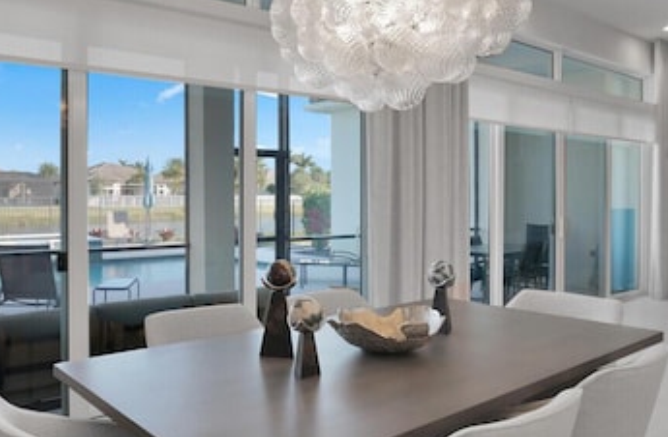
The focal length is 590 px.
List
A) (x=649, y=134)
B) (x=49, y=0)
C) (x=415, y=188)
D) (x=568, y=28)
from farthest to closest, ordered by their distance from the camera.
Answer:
(x=649, y=134)
(x=568, y=28)
(x=415, y=188)
(x=49, y=0)

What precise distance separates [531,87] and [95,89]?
422cm

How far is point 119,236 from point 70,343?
2.03 feet

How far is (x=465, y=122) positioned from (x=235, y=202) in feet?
6.72

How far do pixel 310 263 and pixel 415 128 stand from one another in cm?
120

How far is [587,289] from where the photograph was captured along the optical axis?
289 inches

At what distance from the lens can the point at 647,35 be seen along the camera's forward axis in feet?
24.0

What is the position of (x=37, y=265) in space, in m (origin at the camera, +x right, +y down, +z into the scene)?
(-1.51, 0.24, 2.80)

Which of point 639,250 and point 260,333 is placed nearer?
point 260,333

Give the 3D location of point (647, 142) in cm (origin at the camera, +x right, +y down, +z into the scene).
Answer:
(367, -93, 769)

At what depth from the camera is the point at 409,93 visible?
2.37 metres

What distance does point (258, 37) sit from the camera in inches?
139

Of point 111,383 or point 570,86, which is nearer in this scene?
point 111,383

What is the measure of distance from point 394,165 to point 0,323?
2646 millimetres

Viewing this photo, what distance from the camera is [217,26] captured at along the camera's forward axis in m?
3.32

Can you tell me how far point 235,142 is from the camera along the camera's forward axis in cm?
355

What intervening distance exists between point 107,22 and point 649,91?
695cm

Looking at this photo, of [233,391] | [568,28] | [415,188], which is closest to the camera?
[233,391]

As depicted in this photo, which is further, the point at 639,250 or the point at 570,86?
the point at 639,250

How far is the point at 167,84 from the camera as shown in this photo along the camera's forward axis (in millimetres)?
3243

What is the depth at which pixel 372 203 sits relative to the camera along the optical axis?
4.08 metres

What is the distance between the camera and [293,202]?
3966 mm

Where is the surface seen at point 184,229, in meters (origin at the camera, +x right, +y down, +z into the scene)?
(-0.90, 0.06, 3.43)
